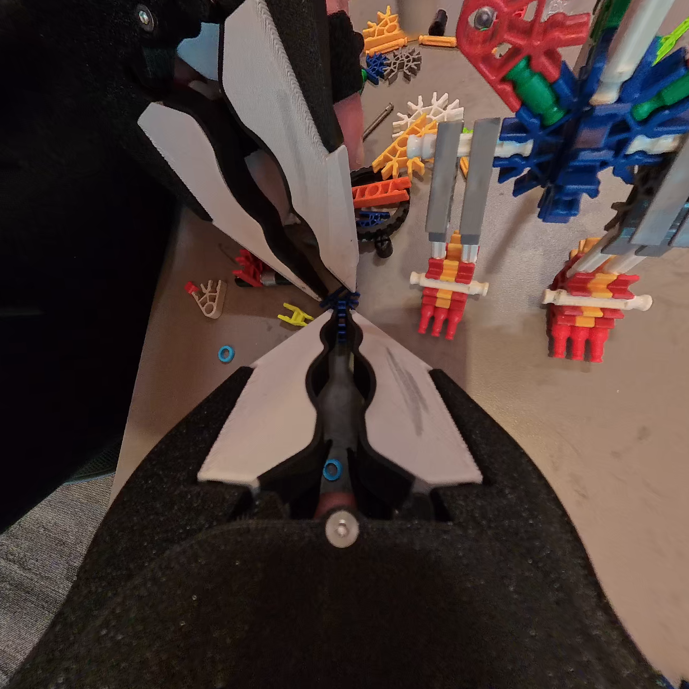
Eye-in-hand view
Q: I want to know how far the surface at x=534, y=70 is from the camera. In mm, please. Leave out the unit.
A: 60
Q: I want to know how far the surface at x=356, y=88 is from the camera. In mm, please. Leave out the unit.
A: 111
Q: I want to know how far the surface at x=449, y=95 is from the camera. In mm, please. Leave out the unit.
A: 163
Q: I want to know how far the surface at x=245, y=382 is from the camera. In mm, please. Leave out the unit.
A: 89
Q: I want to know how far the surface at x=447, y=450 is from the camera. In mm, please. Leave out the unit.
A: 70
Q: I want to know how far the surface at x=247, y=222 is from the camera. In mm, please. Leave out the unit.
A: 125
